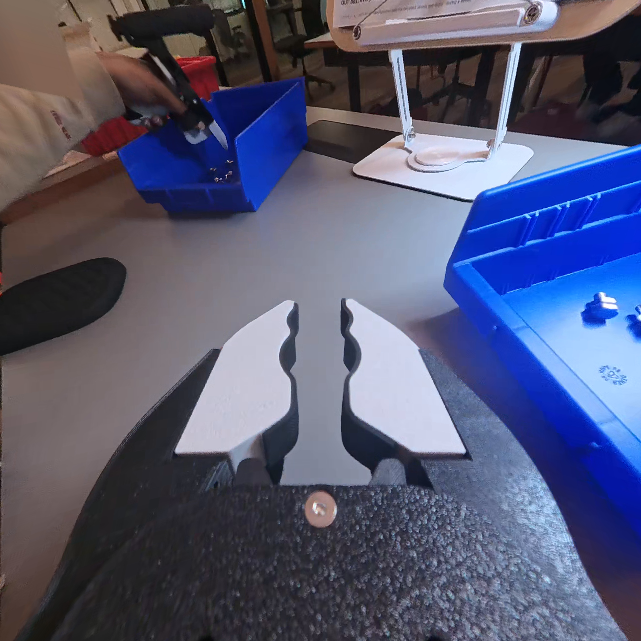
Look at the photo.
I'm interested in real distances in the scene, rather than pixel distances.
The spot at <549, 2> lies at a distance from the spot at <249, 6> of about 356.0 centimeters.
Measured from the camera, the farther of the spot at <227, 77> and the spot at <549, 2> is the spot at <227, 77>.
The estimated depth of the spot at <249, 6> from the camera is 247.2 centimeters.
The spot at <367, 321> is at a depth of 11.0 centimeters.
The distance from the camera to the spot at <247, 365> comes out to 8.8 centimeters.
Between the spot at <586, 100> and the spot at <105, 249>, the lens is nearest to the spot at <105, 249>.
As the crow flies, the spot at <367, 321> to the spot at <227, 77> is 586.2 centimeters.
